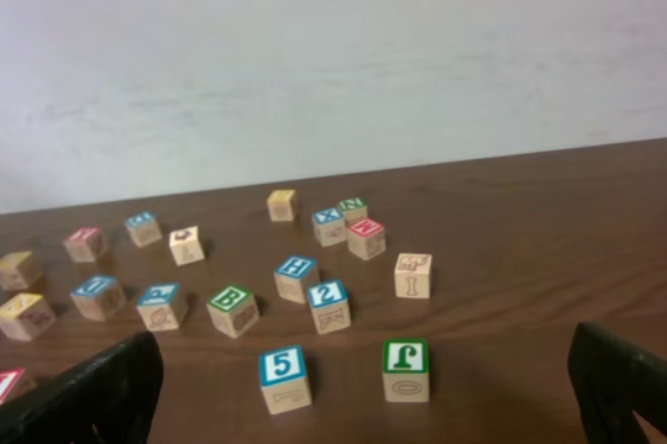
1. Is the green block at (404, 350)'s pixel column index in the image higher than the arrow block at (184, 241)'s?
Yes
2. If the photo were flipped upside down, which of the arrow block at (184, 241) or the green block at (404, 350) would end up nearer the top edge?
The green block
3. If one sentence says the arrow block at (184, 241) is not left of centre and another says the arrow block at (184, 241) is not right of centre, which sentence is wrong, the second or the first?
The first
